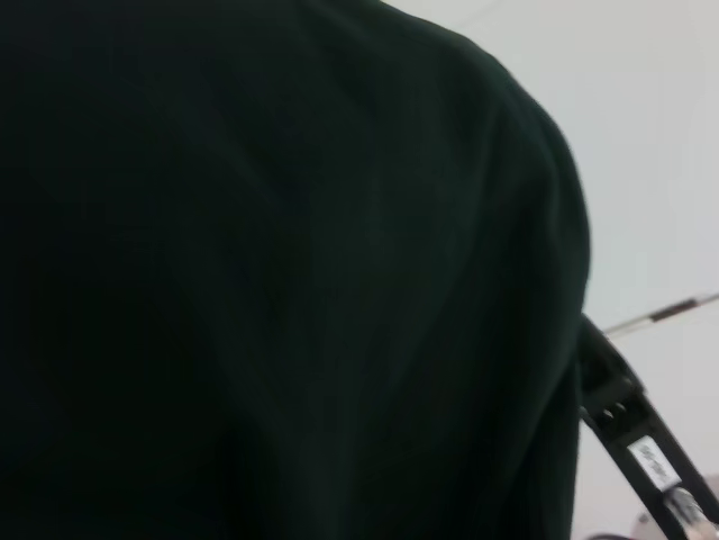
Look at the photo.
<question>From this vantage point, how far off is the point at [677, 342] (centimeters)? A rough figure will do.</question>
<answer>59 centimeters</answer>
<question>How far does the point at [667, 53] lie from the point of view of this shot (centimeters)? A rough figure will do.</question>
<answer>63 centimeters</answer>
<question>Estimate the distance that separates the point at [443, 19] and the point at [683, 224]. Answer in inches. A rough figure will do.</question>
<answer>13 inches</answer>
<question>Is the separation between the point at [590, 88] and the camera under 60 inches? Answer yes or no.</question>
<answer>yes</answer>
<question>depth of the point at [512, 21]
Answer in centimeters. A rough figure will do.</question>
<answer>69 centimeters</answer>
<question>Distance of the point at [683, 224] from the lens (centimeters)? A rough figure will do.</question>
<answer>60 centimeters</answer>
